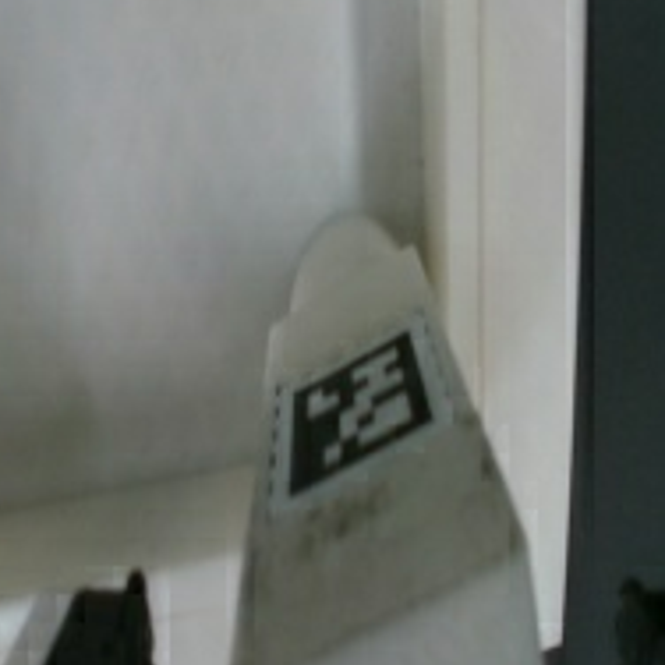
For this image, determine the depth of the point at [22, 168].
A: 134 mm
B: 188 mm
A

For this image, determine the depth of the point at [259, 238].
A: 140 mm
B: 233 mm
A

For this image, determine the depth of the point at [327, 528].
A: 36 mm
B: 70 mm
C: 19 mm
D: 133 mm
B

